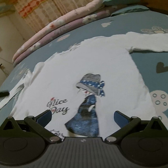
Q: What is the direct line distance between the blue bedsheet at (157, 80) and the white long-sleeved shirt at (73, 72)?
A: 225 mm
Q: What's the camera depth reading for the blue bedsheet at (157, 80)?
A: 148 mm
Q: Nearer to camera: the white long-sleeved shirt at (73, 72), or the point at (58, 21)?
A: the white long-sleeved shirt at (73, 72)
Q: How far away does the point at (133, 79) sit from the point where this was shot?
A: 174 mm
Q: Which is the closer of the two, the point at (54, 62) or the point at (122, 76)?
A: the point at (122, 76)
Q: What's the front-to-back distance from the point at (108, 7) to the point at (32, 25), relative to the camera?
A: 1369 mm
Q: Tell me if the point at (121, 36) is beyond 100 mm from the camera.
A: yes
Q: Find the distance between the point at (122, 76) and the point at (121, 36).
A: 214 mm
